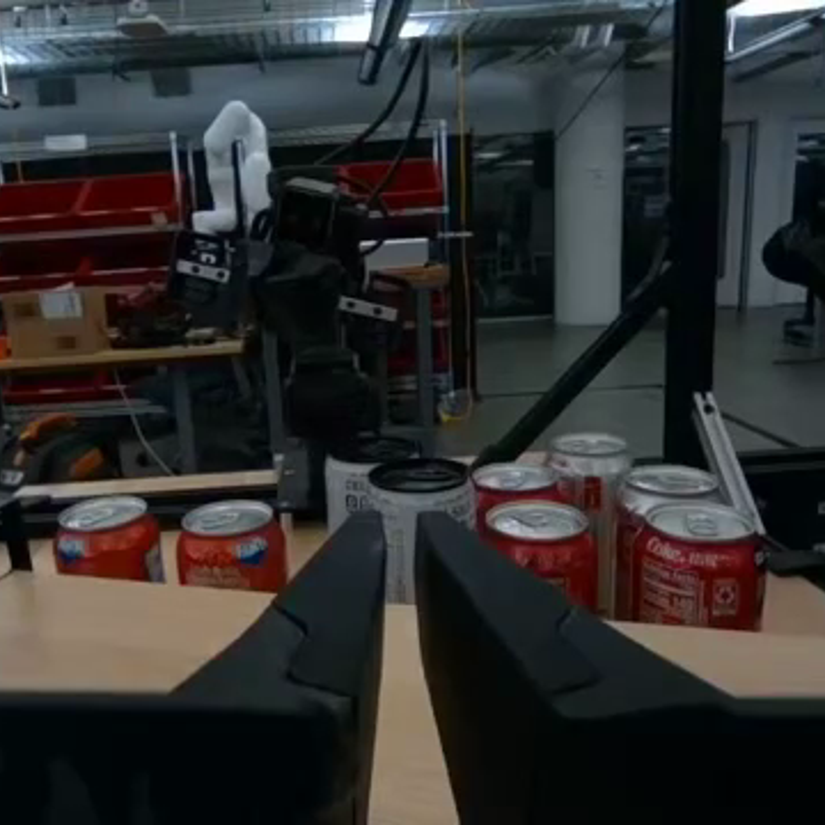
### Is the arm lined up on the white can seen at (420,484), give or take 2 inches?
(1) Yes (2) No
(2) No

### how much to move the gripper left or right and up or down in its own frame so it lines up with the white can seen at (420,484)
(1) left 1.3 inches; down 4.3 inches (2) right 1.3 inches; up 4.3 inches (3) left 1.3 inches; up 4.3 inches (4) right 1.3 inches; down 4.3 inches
(4) right 1.3 inches; down 4.3 inches

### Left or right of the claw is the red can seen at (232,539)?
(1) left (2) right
(1) left

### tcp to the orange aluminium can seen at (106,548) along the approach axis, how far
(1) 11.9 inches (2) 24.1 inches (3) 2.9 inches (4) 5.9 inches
(1) 11.9 inches

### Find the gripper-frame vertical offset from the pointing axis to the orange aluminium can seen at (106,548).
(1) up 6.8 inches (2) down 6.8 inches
(2) down 6.8 inches

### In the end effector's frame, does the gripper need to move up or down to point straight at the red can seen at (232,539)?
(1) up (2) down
(2) down

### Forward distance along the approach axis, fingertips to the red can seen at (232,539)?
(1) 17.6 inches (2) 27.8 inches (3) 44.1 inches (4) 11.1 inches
(4) 11.1 inches

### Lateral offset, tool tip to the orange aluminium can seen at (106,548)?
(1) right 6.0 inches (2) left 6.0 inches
(2) left 6.0 inches

